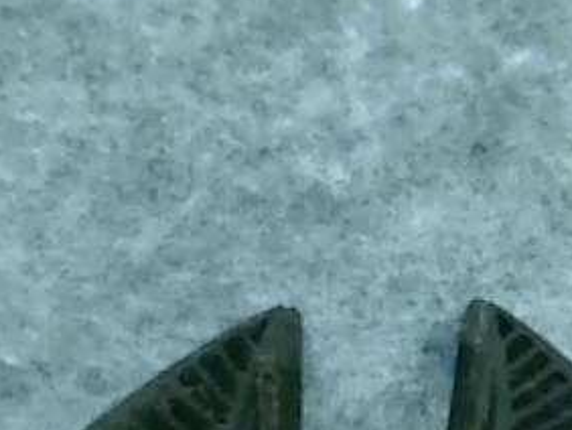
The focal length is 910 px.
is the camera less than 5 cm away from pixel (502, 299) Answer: No
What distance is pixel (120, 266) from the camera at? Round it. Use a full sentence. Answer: The distance from the camera to pixel (120, 266) comes out to 12 cm.
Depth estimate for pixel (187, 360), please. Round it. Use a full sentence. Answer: The distance from the camera to pixel (187, 360) comes out to 11 cm.
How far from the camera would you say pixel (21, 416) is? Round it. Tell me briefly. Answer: Measured from the camera, pixel (21, 416) is 12 cm away.
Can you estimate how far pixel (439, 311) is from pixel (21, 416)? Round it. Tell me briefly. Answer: As the crow flies, pixel (21, 416) to pixel (439, 311) is 6 cm.
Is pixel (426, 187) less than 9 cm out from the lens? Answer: No
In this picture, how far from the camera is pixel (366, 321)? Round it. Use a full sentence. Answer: From the viewpoint of this photo, pixel (366, 321) is 12 cm away.
